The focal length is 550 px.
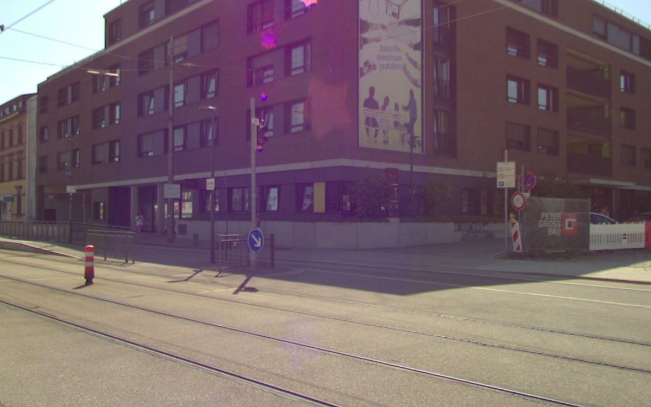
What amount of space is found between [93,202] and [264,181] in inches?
827

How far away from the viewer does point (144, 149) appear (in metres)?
38.4

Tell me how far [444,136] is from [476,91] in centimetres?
367

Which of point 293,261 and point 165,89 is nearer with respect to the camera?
point 293,261

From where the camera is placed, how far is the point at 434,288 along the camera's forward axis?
11.6 metres

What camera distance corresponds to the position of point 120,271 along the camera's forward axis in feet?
49.1

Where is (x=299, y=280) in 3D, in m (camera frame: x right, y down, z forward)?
(-0.64, 1.75, 13.00)

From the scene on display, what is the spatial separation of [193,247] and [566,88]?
28960 mm

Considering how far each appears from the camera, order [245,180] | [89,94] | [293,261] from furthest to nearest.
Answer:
[89,94] → [245,180] → [293,261]

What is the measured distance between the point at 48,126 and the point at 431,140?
38005mm

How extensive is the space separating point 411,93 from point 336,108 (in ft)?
17.8

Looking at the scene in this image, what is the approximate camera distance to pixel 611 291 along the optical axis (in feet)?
39.4

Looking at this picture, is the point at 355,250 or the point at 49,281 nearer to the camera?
the point at 49,281

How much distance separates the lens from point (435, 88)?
31.7m

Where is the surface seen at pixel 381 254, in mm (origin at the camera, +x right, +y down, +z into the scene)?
(2234, 2011, 23090)

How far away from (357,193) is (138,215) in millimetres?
16307

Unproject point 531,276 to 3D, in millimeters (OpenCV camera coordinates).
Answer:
(5522, 1916, 15928)

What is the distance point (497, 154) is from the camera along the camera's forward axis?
35.0 metres

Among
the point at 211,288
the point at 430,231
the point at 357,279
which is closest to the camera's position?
the point at 211,288

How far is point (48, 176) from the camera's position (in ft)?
164

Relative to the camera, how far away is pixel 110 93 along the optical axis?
137 feet

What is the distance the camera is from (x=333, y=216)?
26.3 meters

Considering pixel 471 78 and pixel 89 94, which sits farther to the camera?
pixel 89 94
